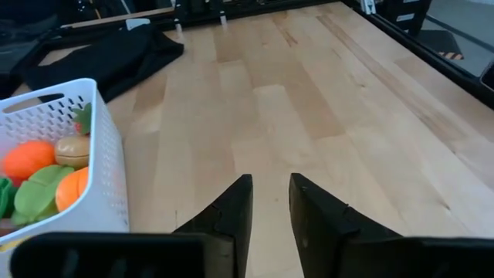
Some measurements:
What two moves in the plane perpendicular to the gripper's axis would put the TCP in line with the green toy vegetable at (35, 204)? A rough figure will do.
left 20 cm and down 7 cm
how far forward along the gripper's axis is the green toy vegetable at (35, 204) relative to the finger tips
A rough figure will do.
about 9 cm
